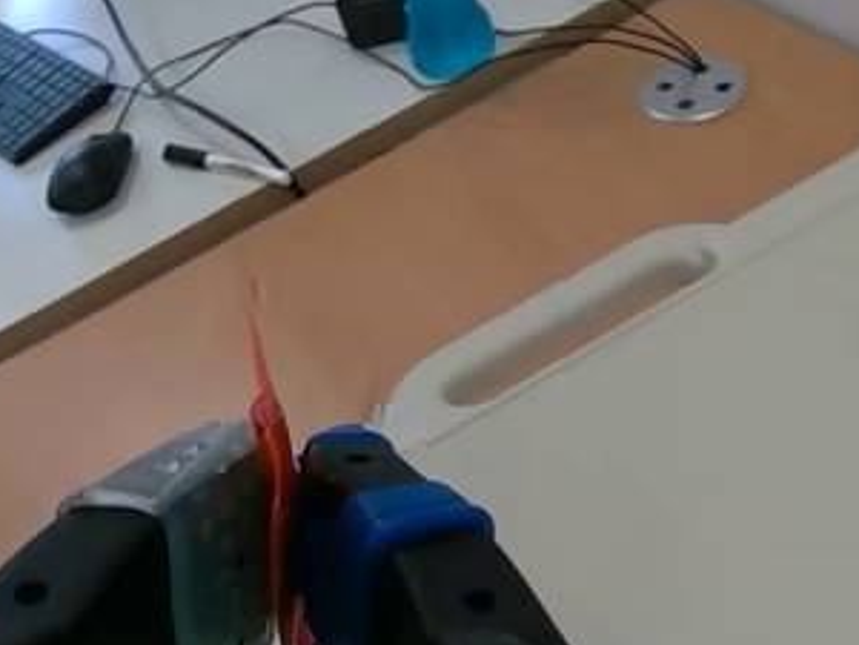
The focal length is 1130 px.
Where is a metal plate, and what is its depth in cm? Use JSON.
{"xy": [682, 93], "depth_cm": 79.1}
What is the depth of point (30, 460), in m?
0.731
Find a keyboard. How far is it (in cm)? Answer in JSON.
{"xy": [10, 90], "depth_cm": 103.7}
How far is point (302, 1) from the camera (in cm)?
101.6
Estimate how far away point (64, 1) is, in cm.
116.7
